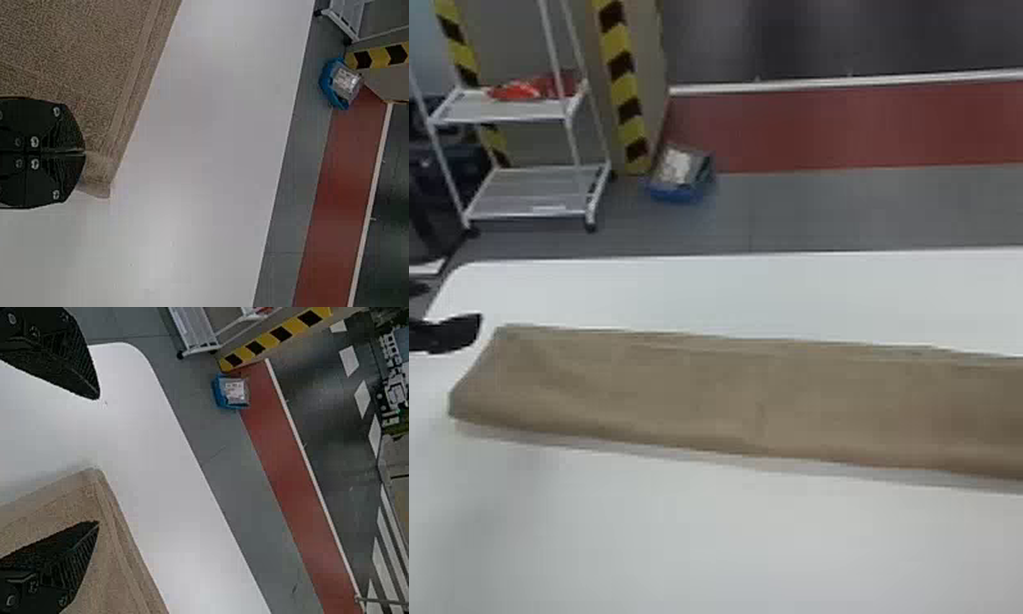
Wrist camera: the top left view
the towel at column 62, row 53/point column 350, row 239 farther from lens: point column 350, row 239
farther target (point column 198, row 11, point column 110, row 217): point column 198, row 11
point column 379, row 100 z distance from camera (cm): 248.7
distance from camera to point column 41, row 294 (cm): 21.0
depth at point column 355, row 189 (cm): 235.3
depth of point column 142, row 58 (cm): 23.3
